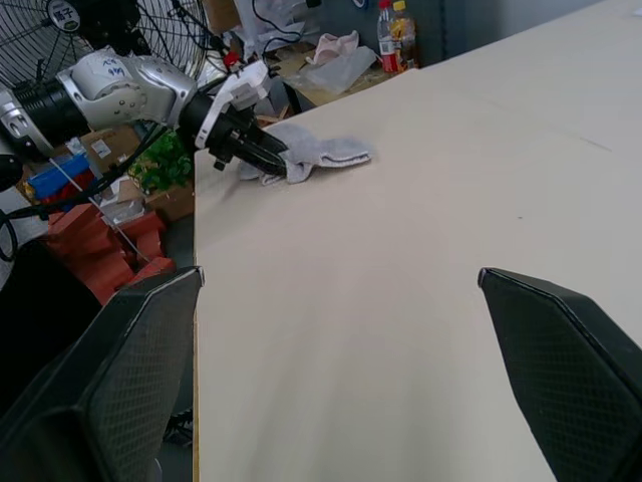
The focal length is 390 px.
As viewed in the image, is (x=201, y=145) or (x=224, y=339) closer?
(x=224, y=339)

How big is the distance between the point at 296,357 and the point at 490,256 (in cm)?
15.3

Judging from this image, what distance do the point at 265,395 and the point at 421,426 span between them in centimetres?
10.0

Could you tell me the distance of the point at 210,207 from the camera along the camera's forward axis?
1.596 feet

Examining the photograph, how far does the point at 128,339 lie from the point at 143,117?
1.374 feet

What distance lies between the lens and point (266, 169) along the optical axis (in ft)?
1.543

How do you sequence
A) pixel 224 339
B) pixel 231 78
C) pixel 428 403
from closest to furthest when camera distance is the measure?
pixel 428 403, pixel 224 339, pixel 231 78

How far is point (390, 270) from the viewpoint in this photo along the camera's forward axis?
301 mm

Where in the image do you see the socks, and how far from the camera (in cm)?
(321, 151), 47.0 cm

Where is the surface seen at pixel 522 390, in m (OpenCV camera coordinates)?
(0.044, 0.033, 0.085)

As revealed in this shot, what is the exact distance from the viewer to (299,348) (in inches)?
10.64

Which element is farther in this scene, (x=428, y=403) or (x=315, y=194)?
(x=315, y=194)

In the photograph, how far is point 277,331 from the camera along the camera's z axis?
290 mm

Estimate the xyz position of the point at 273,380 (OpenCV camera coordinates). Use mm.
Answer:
(-31, 93, 256)

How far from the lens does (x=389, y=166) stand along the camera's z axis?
1.391ft

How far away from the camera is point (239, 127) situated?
440mm

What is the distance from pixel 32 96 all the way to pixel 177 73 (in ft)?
0.457

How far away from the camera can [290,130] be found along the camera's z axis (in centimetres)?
56.2
